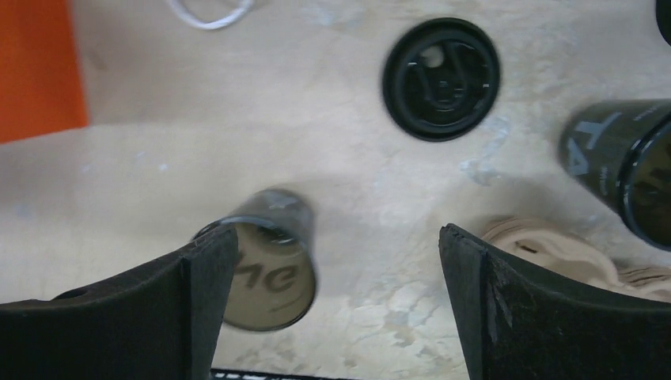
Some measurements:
How far from the tips of my gripper is the black lid seen at [441, 77]? Measure in mm.
Answer:
157mm in a straight line.
distance from fingertips to the black cup seen at [616, 138]? Measure in mm.
Answer:
My estimate: 180mm.
